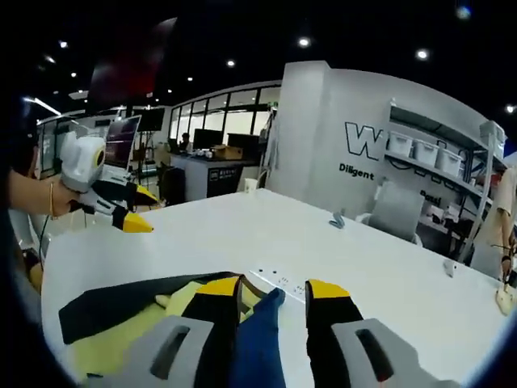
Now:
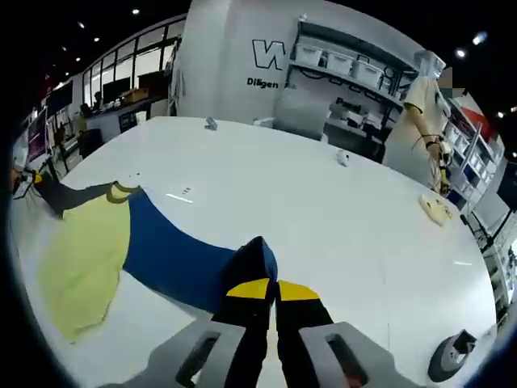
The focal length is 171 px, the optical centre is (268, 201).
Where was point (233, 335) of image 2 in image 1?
on the gripper
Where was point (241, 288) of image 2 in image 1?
on the gripper
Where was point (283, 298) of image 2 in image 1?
on the gripper
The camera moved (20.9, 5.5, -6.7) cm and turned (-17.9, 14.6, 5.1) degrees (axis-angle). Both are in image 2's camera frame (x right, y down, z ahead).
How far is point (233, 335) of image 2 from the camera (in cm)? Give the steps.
Match in image 1: it moves with the camera, so can't triangulate
Estimated depth ≈ 5.2 cm
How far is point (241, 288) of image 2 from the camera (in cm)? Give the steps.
Match in image 1: it moves with the camera, so can't triangulate
Estimated depth ≈ 9.6 cm
